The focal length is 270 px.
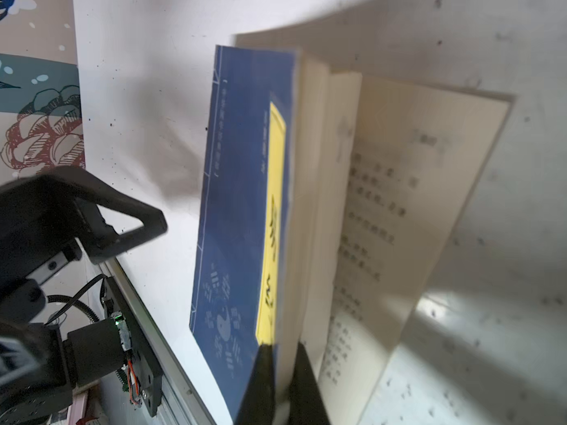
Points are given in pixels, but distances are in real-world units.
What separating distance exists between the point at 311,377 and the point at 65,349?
0.374m

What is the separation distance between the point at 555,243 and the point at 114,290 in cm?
45.9

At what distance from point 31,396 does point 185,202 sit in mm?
252

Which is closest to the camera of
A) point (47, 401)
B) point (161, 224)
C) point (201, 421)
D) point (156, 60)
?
point (161, 224)

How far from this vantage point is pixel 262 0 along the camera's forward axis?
0.397 ft

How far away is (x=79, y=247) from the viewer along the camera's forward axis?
0.200 meters

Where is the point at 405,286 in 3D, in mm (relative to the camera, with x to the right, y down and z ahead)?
(42, 24, 98)

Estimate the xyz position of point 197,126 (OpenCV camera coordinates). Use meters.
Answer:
(-0.057, -0.054, 0.181)

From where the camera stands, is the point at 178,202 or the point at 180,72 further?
the point at 178,202

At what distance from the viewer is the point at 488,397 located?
8.6cm

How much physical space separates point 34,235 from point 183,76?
5.23 inches

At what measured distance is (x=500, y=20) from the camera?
0.220 ft

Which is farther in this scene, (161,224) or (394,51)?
(161,224)

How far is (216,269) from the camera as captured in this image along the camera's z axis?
0.170 metres

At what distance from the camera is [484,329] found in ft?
0.273

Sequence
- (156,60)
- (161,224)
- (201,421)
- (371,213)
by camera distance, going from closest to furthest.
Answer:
(371,213), (161,224), (156,60), (201,421)

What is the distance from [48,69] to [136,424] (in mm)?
559

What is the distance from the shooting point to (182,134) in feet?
0.655

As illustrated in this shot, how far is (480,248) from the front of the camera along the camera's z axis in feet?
0.262

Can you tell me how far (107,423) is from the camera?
59.8 centimetres

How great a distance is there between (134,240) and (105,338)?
244 mm

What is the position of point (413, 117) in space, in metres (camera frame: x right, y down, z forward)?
(0.040, -0.027, 0.084)

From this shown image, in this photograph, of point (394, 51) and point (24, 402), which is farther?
point (24, 402)
